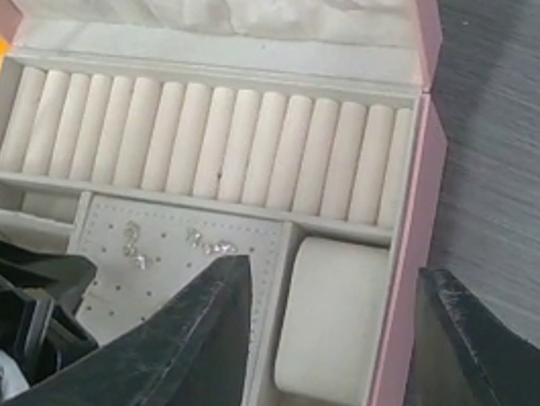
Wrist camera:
Question: For the spot at pixel (441,76) and the spot at pixel (428,394), how much farther from the camera is the first?
Answer: 31.7 cm

Question: Do you think the spot at pixel (398,327) or the spot at pixel (115,127) is closer to the camera?
Answer: The spot at pixel (398,327)

Question: Let me know the depth of the spot at pixel (198,72).
Answer: 39.2 cm

Question: From the camera, how far is the spot at pixel (516,3)?
Answer: 43.1 cm

Question: In this picture, how far from the camera is the spot at pixel (394,402)?
Answer: 37.7 cm

Question: Estimate how far the spot at pixel (198,72) lies from the spot at pixel (428,394) in the physical scene.
Answer: 29.3 cm

Question: Distance, the spot at pixel (441,76) to the spot at pixel (115,127)?
Answer: 17.8 cm

